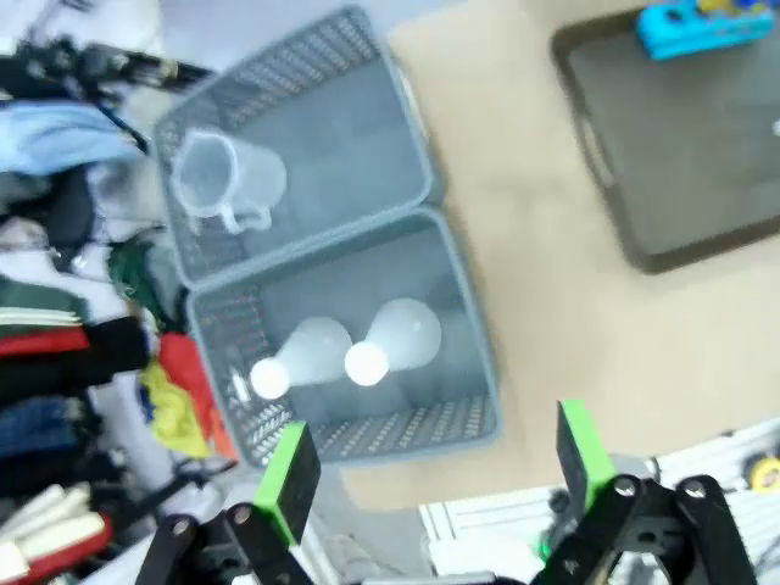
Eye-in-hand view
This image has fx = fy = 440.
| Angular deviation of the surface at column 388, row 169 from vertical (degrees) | 89 |
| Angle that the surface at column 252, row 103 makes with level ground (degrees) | 88 |
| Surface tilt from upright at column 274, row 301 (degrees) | 88 |
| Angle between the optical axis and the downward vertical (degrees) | 20 |
